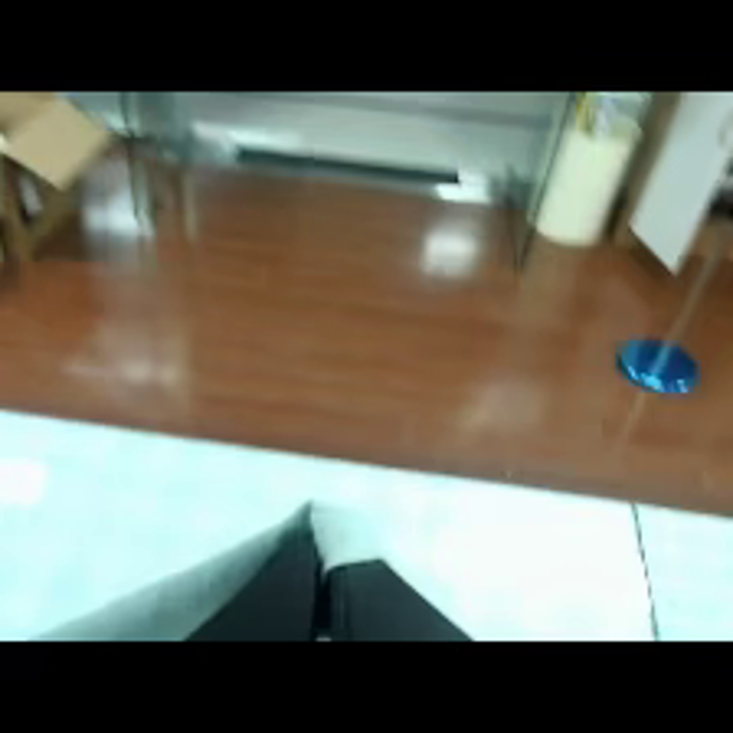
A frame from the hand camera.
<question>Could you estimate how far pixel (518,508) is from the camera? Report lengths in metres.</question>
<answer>about 0.899 metres</answer>
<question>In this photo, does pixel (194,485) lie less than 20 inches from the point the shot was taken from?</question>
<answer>no</answer>
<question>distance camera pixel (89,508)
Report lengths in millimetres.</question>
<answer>about 843 millimetres</answer>
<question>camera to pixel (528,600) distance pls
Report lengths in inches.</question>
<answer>about 32.0 inches</answer>
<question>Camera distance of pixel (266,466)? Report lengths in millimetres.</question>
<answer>about 909 millimetres</answer>
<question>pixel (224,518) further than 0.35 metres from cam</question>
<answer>yes</answer>
